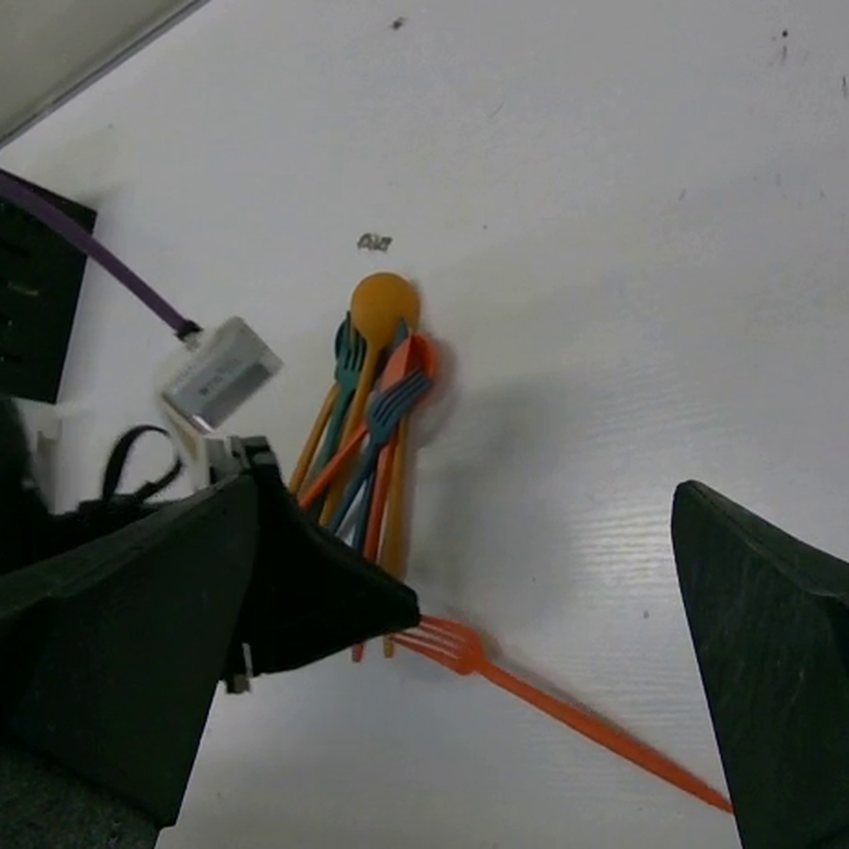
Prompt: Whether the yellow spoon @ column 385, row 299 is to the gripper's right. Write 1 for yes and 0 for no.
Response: 0

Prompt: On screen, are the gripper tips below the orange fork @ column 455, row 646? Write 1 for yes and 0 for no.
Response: 0

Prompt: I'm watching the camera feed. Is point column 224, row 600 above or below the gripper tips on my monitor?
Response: below

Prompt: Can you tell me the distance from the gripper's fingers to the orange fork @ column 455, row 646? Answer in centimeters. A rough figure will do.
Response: 25 centimeters

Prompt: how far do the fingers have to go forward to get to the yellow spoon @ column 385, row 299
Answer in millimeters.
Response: 242 millimeters

